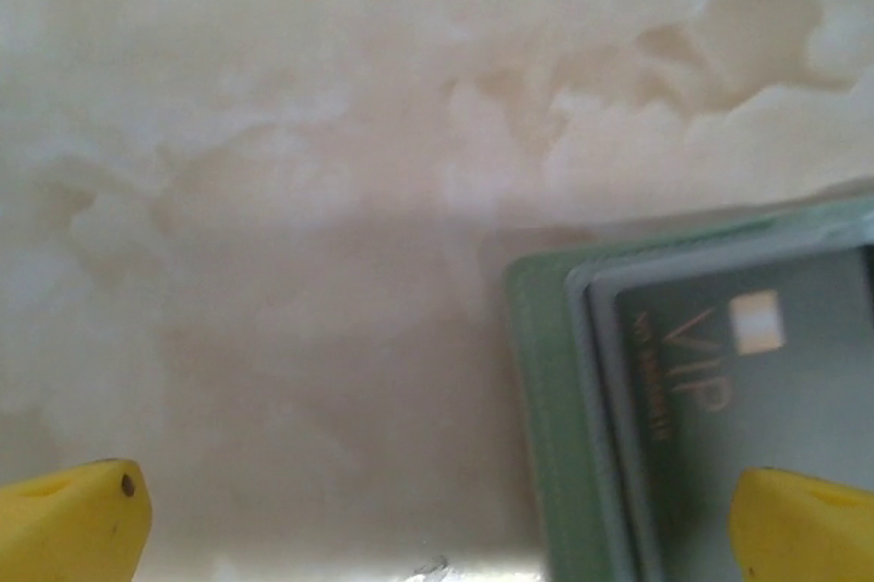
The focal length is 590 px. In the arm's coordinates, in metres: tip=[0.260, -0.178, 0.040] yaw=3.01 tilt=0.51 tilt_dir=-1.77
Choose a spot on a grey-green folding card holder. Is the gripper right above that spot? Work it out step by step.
Grey-green folding card holder: pixel (687, 357)
Going straight down, the gripper lands at: (433, 451)
Error right in the picture ≈ 0.048 m
Error up in the picture ≈ 0.020 m
Picture right, in the arm's axes = (cos(yaw), sin(yaw)) = (cos(3.01), sin(3.01)) = (-0.991, 0.131)
Picture up, in the arm's axes = (-sin(yaw), cos(yaw)) = (-0.131, -0.991)
Move = error right * picture right + error up * picture up = 0.048 * (-0.991, 0.131) + 0.020 * (-0.131, -0.991) = (-0.050, -0.014) m
New position = tip + move = (0.260, -0.178) + (-0.050, -0.014) = (0.210, -0.192) m
Distance to move = sqrt((-0.050)^2 + (-0.014)^2) = 0.052 m
Lined up (within 0.02 m)? 0.052 >= 0.02, so no
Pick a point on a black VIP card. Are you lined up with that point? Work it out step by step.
Black VIP card: pixel (773, 363)
Going straight down, the gripper lands at: (433, 451)
Error right in the picture ≈ 0.065 m
Error up in the picture ≈ 0.020 m
Picture right, in the arm's axes = (cos(yaw), sin(yaw)) = (cos(3.01), sin(3.01)) = (-0.991, 0.131)
Picture up, in the arm's axes = (-sin(yaw), cos(yaw)) = (-0.131, -0.991)
Move = error right * picture right + error up * picture up = 0.065 * (-0.991, 0.131) + 0.020 * (-0.131, -0.991) = (-0.067, -0.011) m
New position = tip + move = (0.260, -0.178) + (-0.067, -0.011) = (0.193, -0.189) m
Distance to move = sqrt((-0.067)^2 + (-0.011)^2) = 0.068 m
Lined up (within 0.02 m)? 0.068 >= 0.02, so no
